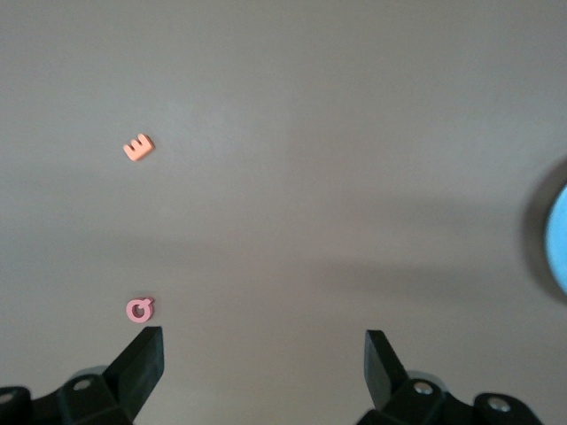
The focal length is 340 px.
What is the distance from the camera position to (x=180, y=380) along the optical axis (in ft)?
1.51

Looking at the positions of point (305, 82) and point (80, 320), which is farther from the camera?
point (80, 320)

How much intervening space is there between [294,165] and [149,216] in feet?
0.63

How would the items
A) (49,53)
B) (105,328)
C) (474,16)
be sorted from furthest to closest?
(105,328) → (49,53) → (474,16)

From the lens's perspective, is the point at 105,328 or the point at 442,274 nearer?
the point at 442,274

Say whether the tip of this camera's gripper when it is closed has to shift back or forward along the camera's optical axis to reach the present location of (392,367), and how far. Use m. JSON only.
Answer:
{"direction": "back", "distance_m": 0.047}

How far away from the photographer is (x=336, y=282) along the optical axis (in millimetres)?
421

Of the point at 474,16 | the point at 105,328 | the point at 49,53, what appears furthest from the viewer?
the point at 105,328

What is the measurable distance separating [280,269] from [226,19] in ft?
0.98

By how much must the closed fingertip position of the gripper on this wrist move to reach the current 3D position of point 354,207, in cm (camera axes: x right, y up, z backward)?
(9.1, 7.2, -24.2)

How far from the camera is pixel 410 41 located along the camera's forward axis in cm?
37.5

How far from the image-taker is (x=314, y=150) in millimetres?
401

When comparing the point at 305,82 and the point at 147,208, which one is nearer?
the point at 305,82

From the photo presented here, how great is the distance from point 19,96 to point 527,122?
600 mm

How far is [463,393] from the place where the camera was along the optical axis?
42.8 cm

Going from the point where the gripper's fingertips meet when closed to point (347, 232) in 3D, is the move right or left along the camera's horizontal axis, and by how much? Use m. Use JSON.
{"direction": "right", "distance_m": 0.084}

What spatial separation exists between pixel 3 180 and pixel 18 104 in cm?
9.9

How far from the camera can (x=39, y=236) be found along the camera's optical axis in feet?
1.47

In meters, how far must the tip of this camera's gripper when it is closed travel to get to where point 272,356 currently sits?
0.30

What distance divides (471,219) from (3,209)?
23.12 inches

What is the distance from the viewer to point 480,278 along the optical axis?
0.41 meters

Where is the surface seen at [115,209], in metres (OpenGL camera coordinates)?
(-0.216, 0.009, -0.433)

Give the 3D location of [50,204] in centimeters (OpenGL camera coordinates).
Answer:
(-30.4, 1.6, -43.9)

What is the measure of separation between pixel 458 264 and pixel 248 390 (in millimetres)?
313

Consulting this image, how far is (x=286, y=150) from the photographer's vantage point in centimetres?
40.3

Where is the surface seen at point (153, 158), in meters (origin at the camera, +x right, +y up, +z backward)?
(-0.162, 0.071, -0.419)

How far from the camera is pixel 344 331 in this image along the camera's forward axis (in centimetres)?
43.0
